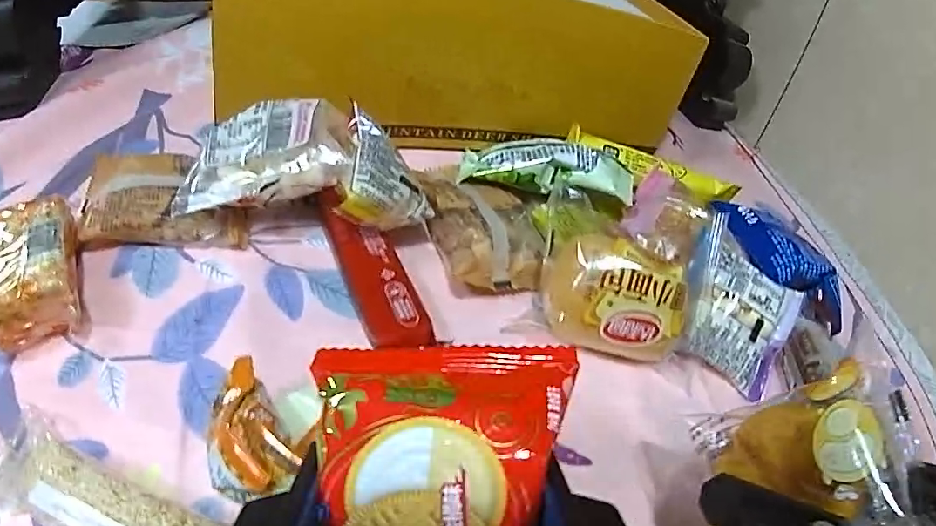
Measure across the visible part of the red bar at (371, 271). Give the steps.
Real span ≈ 2.9 cm
Edge pixels: (345, 285), (400, 257)
Apparent span = √((400 − 345)² + (285 − 257)²) = 62 px
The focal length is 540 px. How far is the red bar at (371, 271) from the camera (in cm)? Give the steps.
Depth = focal length × real span ÷ apparent span = 540 × 2.9 ÷ 62 = 25.3 cm
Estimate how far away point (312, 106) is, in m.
0.244
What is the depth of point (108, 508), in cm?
13.9
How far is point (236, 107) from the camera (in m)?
0.286
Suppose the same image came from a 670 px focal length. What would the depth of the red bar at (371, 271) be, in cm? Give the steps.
Depth = focal length × real span ÷ apparent span = 670 × 2.9 ÷ 62 = 31.3 cm
